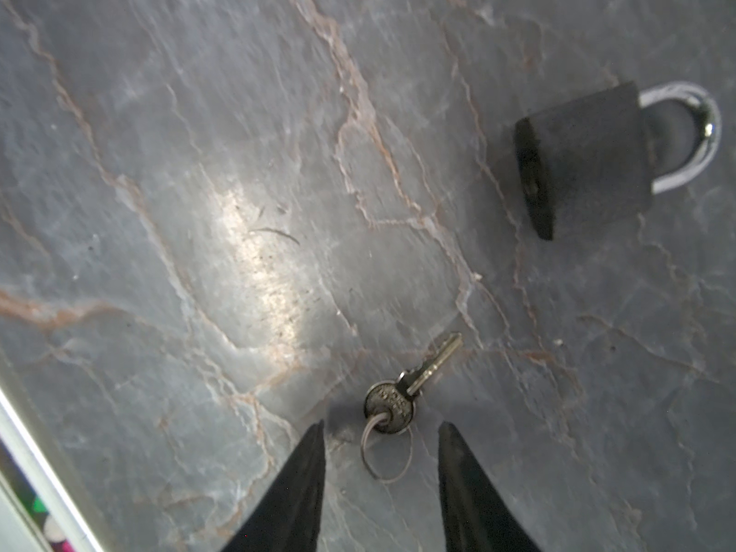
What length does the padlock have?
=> Somewhere around 57 mm.
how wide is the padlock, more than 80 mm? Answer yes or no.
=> no
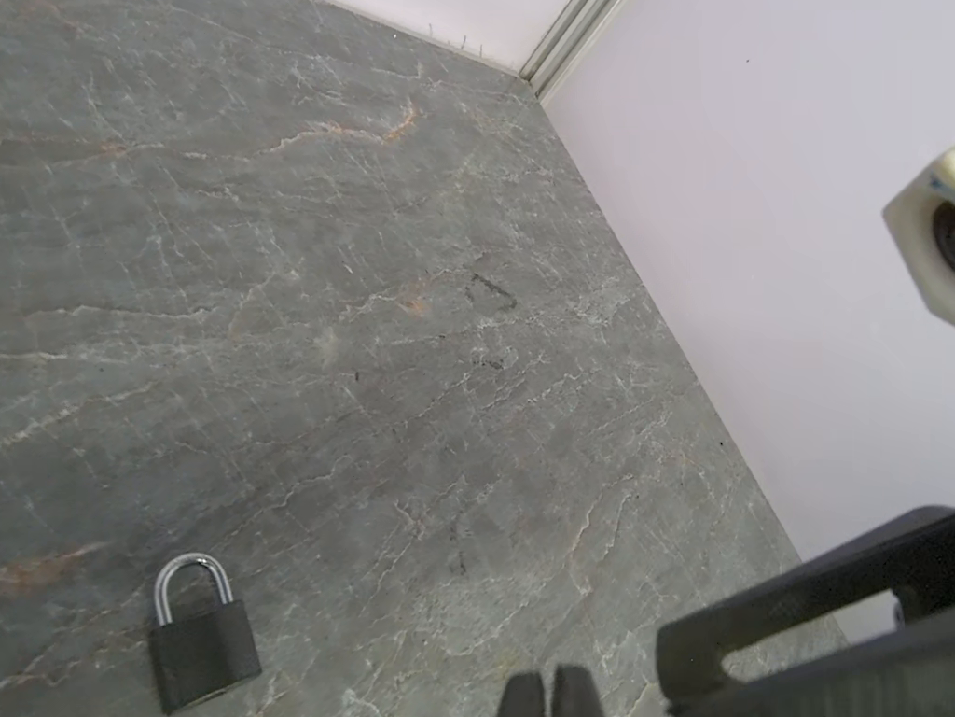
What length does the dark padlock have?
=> Somewhere around 51 mm.
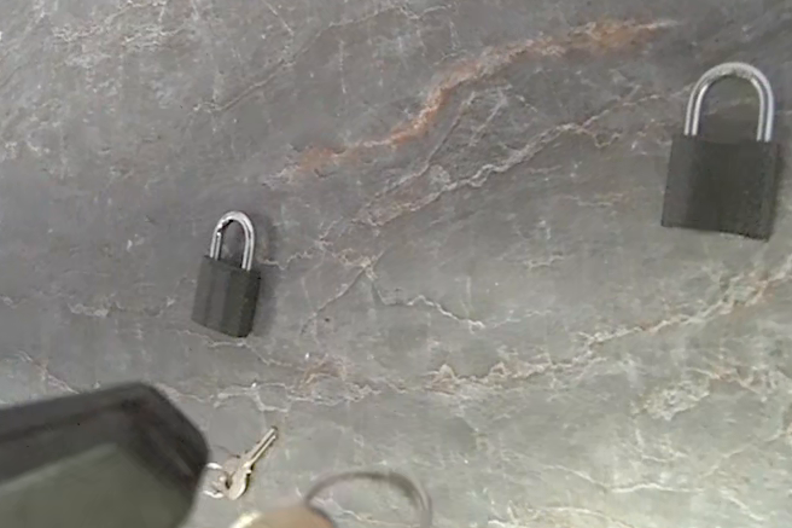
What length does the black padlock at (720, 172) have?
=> Somewhere around 52 mm.
